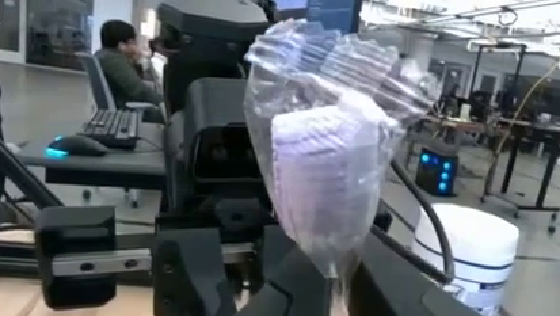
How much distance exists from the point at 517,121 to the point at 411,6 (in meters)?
1.841

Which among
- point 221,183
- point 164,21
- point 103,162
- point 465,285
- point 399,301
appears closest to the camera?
point 399,301

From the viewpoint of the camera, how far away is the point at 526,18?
5.153m

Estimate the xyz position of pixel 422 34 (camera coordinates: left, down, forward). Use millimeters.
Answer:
(-1747, -1509, 5374)

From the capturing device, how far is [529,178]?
5.470m

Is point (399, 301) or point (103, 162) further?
point (103, 162)

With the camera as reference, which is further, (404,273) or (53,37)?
(53,37)

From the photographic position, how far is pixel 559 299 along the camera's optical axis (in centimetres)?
284.5

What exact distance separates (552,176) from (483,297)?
5886mm

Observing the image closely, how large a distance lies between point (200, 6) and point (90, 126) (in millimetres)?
1064

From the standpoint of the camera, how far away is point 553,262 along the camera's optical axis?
344.5 centimetres

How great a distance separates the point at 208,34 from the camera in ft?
0.822

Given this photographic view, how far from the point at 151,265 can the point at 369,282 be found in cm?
16.1

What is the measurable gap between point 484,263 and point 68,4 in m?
5.633

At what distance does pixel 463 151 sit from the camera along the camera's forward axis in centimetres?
579.1

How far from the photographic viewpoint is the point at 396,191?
496.5cm

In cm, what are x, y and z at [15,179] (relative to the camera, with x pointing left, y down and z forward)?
(34.8, 2.9, 59.1)

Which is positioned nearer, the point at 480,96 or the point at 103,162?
the point at 103,162

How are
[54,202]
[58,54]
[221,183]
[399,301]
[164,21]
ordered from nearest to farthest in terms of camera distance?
1. [399,301]
2. [221,183]
3. [164,21]
4. [54,202]
5. [58,54]

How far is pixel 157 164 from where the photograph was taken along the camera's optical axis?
1.065 meters

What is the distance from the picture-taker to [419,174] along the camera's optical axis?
528.4cm

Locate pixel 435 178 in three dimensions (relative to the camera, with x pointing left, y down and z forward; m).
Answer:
(-1.842, 0.239, 5.130)

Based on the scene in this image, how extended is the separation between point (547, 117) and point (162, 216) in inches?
226.77
